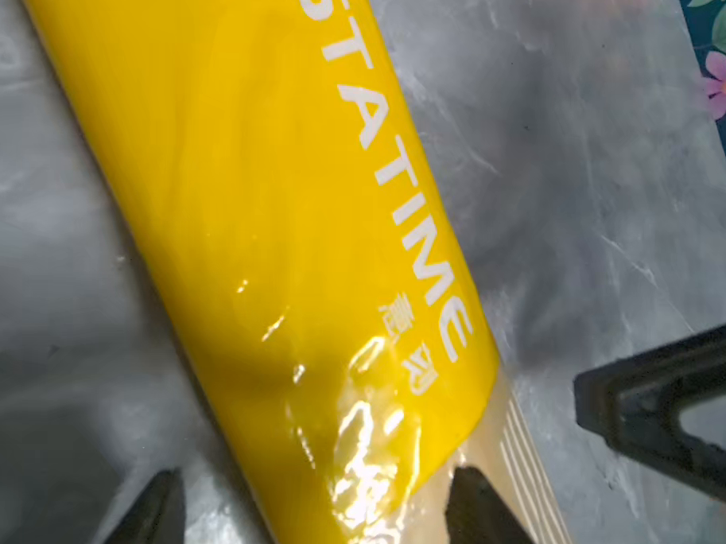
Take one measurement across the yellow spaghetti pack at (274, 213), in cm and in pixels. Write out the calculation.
Physical size: about 7.3 cm
Endpoints: (150, 275), (419, 142)
Apparent size = sqrt((419 - 150)^2 + (275 - 142)^2) = 300 px
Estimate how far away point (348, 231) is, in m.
0.123
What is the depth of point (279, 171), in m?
0.118
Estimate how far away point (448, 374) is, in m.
0.131
